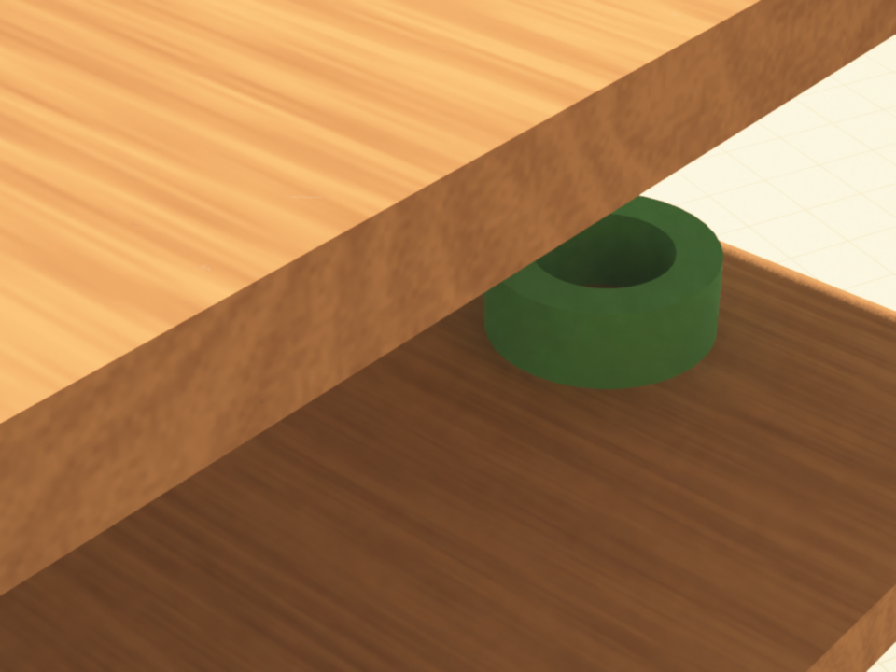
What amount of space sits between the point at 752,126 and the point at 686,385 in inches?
17.99

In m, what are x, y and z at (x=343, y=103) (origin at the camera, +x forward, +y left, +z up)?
(0.213, 0.012, 0.026)

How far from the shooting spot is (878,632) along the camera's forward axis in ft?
1.169

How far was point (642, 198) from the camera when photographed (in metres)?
0.437

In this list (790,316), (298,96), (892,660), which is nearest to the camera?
(298,96)

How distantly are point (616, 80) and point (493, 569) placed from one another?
15.9 centimetres

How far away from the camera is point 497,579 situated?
0.356 m

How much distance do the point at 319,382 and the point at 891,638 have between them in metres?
0.202

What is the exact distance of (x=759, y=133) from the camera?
839 mm

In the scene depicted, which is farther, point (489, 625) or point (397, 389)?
point (397, 389)

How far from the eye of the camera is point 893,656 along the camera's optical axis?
1.845 ft

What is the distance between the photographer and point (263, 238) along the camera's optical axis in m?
0.188

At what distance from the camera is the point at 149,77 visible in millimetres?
218

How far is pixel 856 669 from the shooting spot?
1.163 feet

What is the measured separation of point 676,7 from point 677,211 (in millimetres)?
199

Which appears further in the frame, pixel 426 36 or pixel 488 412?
pixel 488 412

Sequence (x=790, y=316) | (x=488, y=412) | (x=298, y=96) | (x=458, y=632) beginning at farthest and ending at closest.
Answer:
(x=790, y=316) > (x=488, y=412) > (x=458, y=632) > (x=298, y=96)

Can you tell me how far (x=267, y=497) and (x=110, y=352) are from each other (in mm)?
207

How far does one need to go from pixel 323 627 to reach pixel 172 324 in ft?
0.584

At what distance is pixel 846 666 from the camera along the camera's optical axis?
1.147 feet

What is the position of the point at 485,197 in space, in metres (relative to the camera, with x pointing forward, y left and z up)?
(0.206, -0.004, 0.015)

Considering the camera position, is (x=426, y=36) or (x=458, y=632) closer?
(x=426, y=36)

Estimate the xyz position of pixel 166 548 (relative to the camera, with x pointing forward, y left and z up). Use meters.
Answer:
(0.364, 0.054, -0.041)
